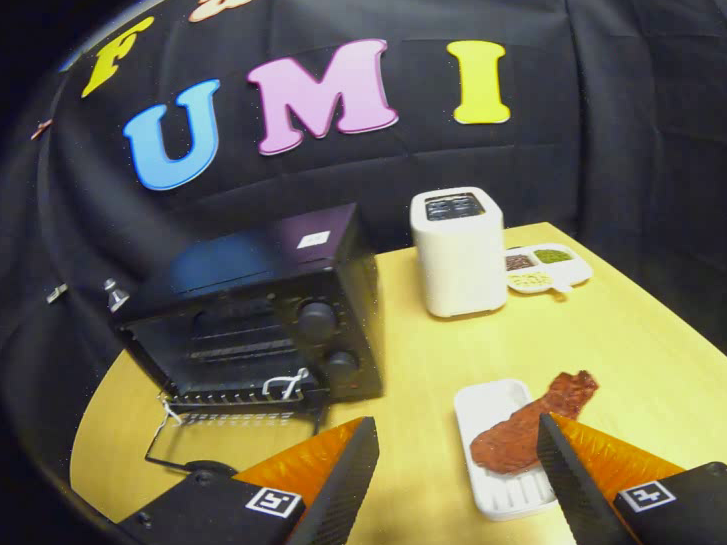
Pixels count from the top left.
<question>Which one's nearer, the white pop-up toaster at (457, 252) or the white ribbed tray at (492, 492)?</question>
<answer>the white ribbed tray</answer>
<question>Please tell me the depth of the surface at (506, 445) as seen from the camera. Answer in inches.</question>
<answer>~7.8 inches</answer>
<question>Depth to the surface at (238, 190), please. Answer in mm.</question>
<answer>~829 millimetres</answer>
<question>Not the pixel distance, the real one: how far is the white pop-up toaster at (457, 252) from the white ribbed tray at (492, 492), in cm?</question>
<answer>~32.2 centimetres</answer>
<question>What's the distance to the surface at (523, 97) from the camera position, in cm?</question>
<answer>~74.6 centimetres</answer>
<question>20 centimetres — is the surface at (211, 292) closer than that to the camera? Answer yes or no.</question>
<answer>no</answer>
